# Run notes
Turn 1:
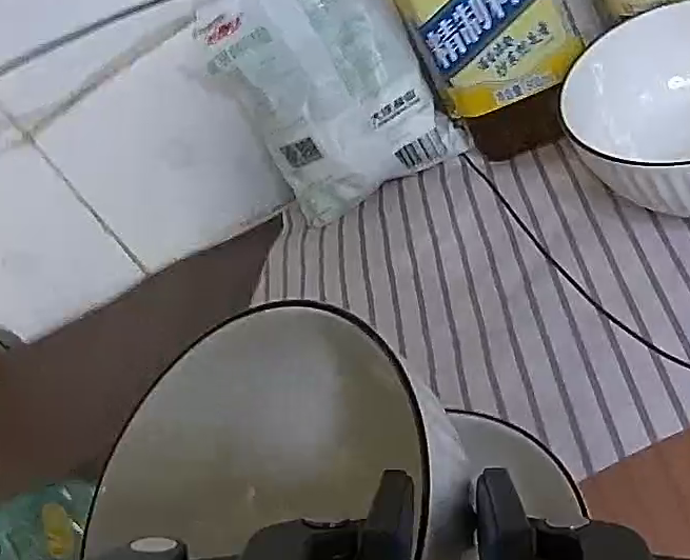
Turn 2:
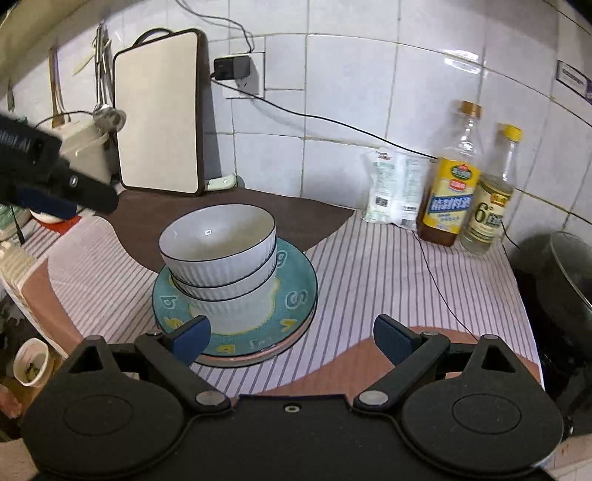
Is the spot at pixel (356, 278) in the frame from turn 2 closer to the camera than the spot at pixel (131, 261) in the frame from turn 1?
Yes
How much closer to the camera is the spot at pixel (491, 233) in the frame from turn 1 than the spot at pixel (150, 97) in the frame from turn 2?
100 millimetres
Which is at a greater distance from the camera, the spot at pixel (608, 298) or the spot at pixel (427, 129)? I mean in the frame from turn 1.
The spot at pixel (427, 129)
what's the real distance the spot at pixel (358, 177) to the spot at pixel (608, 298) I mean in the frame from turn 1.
164 millimetres
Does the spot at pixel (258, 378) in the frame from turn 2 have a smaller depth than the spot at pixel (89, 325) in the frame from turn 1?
Yes
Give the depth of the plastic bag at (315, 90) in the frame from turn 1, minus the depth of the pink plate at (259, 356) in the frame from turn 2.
140 millimetres
